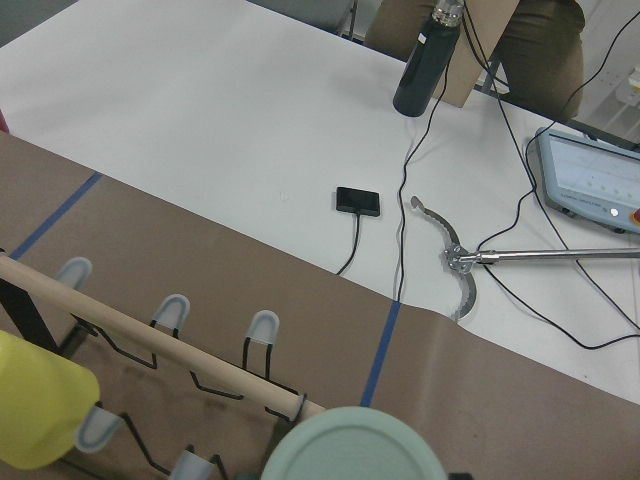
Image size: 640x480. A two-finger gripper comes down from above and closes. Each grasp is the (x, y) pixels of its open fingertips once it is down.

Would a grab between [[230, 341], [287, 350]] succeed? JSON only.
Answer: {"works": true}

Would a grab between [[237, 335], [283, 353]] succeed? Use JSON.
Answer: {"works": true}

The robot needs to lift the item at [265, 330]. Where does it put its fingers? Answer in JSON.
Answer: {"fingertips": [[231, 339], [287, 349]]}

